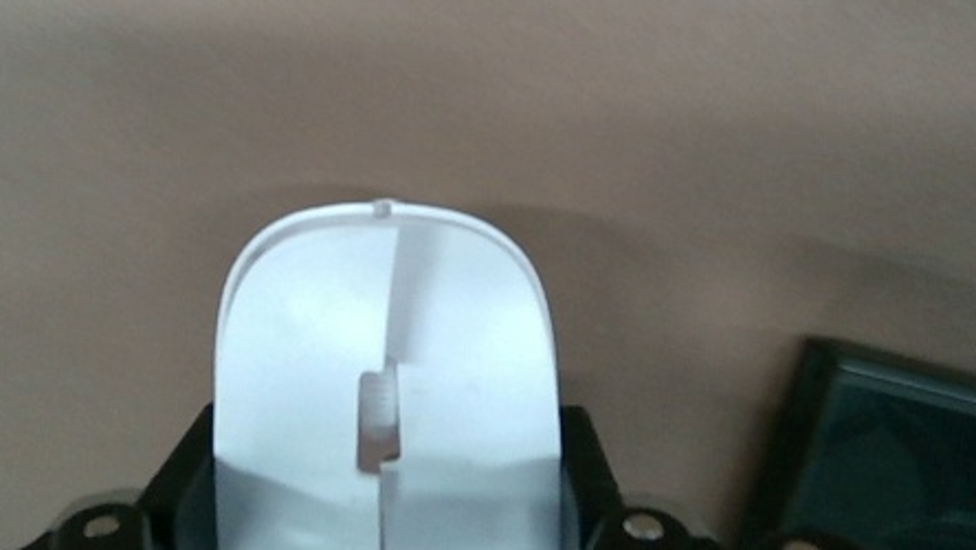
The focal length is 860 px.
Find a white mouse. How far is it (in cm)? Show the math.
Position in the image: (385, 434)
Endpoints: (214, 443), (559, 438)
Span in pixels = √((559 - 214)² + (443 - 438)²) = 345 px
Real span ≈ 5.3 cm
Distance = focal length × real span / span in pixels = 860 × 5.3 / 345 = 13.2 cm
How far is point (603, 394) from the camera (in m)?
0.173
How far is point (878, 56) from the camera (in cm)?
16.1
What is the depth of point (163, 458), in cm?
17.7
